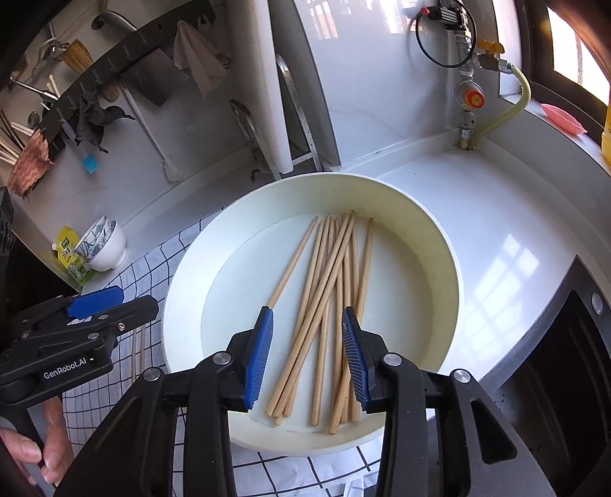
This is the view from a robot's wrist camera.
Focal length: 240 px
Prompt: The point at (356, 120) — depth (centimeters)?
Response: 29.4cm.

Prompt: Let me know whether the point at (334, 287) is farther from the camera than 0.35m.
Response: Nope.

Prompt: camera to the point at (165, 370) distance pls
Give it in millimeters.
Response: 260mm.

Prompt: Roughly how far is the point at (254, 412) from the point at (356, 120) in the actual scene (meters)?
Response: 0.387m.

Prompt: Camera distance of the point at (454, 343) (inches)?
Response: 5.0in.

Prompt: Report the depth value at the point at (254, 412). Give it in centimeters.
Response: 18.7cm.

